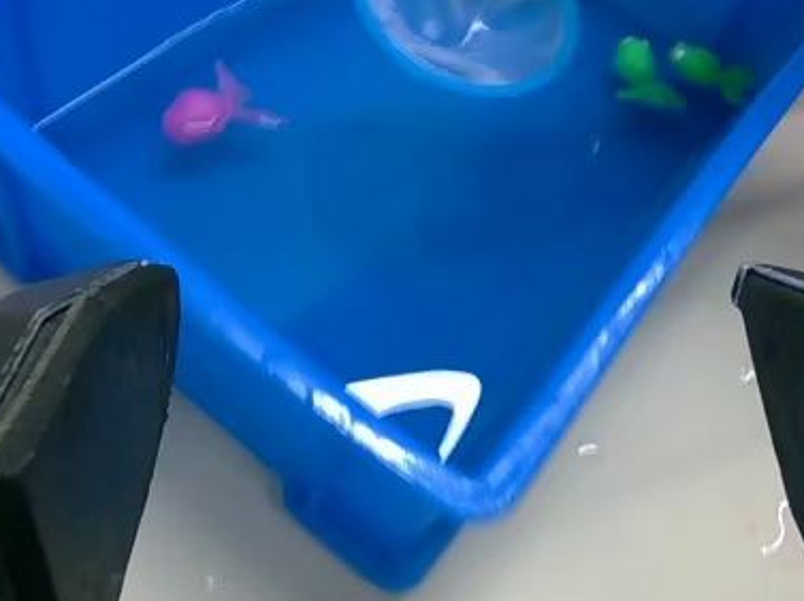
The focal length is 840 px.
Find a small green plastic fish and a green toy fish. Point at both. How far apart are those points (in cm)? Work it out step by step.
Small green plastic fish: at (700, 65), depth ≈ 34.8 cm
Green toy fish: at (634, 60), depth ≈ 34.2 cm
Gap in the image plane ≈ 2.9 cm
Depth gap = 34.8 - 34.2 = 0.6 cm
Distance = √(gap in the image plane² + depth gap²) = √(2.9² + 0.6²) = 3.0 cm
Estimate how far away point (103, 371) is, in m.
0.072
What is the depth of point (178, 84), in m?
0.282
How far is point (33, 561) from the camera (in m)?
0.061
